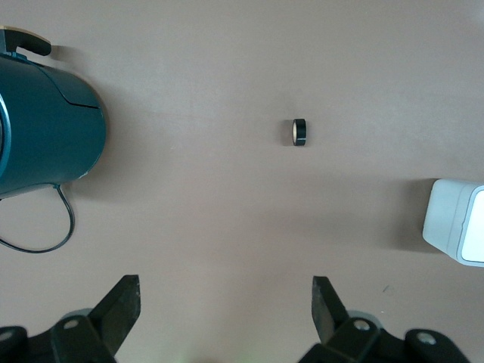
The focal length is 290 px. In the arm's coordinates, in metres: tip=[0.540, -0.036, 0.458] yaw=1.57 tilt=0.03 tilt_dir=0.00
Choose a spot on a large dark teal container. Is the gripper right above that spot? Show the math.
Large dark teal container: at (53, 130)
Going straight down, the gripper lands at: (239, 187)
Offset right in the image ≈ -0.274 m
Offset up in the image ≈ 0.115 m
Image right, in the arm's axes = (cos(yaw), sin(yaw)) = (cos(1.57), sin(1.57)) = (0.001, 1.000)
Image up, in the arm's axes = (-sin(yaw), cos(yaw)) = (-1.000, 0.001)
Move = offset right × image right + offset up × image up = -0.274 × (0.001, 1.000) + 0.115 × (-1.000, 0.001) = (-0.115, -0.274) m
New position = tip + move = (0.540, -0.036) + (-0.115, -0.274) = (0.425, -0.310) m
Distance to move = √((-0.115)² + (-0.274)²) = 0.297 m
Lined up (within 0.02 m)? 0.297 ≥ 0.02, so no
